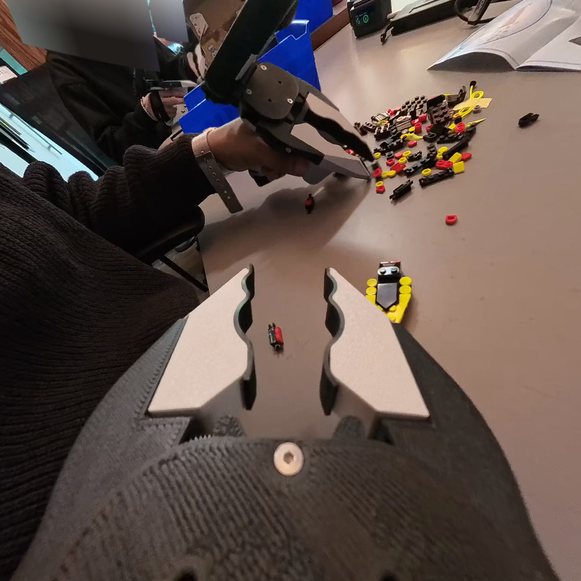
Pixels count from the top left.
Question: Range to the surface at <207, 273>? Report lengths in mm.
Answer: 329 mm.

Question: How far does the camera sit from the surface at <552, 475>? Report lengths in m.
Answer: 0.112 m.

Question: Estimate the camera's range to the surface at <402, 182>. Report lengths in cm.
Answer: 25.7 cm.

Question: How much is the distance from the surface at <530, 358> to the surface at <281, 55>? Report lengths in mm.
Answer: 556 mm.

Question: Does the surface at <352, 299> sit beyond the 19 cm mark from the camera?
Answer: No.

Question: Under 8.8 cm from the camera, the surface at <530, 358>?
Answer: No.

